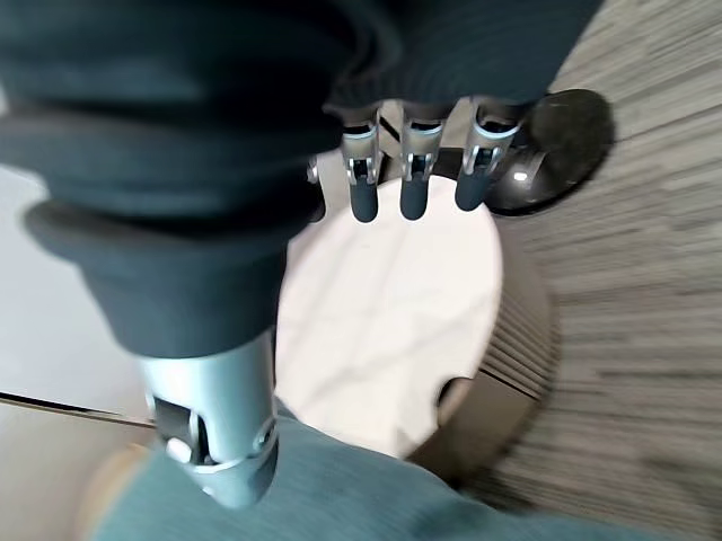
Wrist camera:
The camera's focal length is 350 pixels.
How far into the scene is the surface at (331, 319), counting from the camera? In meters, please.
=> 0.696 meters or so.
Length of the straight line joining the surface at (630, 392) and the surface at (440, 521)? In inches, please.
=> Roughly 23.8 inches in a straight line.
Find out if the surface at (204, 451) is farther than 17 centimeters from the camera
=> no
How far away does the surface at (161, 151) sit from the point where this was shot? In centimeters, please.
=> The depth is 4.4 centimeters.
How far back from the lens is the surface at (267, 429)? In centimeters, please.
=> Roughly 7.6 centimeters from the viewpoint.
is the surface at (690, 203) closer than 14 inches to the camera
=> no
